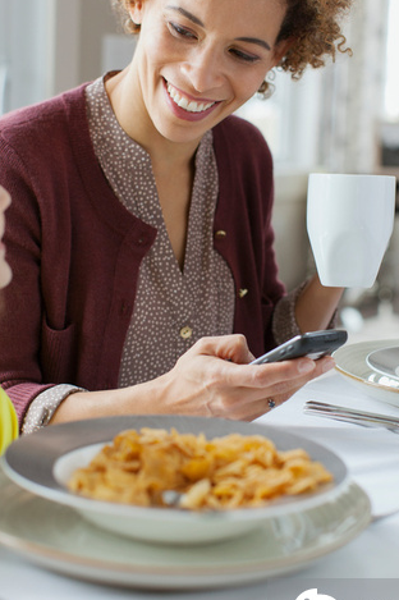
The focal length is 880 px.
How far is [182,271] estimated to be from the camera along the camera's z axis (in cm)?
155

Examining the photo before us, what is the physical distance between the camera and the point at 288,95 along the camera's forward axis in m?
4.37

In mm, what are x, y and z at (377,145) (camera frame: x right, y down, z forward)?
(1008, -875, 4919)

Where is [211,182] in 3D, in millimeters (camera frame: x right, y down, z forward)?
(23, -223, 1659)

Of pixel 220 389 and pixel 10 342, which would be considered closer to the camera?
pixel 220 389

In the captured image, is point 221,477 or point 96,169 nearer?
point 221,477

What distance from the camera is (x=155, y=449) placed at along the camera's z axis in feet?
2.20

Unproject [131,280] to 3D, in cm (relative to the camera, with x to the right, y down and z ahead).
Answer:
(-11, -3, 145)

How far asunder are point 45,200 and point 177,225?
0.98 ft

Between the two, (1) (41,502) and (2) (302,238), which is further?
(2) (302,238)

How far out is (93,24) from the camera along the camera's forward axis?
2383mm

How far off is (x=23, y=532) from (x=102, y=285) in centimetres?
84

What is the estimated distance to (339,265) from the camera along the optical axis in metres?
1.15

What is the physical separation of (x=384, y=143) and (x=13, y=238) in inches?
157

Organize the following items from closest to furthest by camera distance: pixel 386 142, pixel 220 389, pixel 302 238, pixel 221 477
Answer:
1. pixel 221 477
2. pixel 220 389
3. pixel 302 238
4. pixel 386 142

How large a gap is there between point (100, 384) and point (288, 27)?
2.34ft

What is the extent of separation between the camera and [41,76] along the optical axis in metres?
2.32

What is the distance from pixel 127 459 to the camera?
677 millimetres

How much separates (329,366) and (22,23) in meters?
1.62

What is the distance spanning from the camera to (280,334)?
1.70 m

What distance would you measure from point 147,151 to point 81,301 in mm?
293

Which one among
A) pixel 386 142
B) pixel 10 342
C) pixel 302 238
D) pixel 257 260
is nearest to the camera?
pixel 10 342

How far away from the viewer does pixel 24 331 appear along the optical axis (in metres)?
1.33
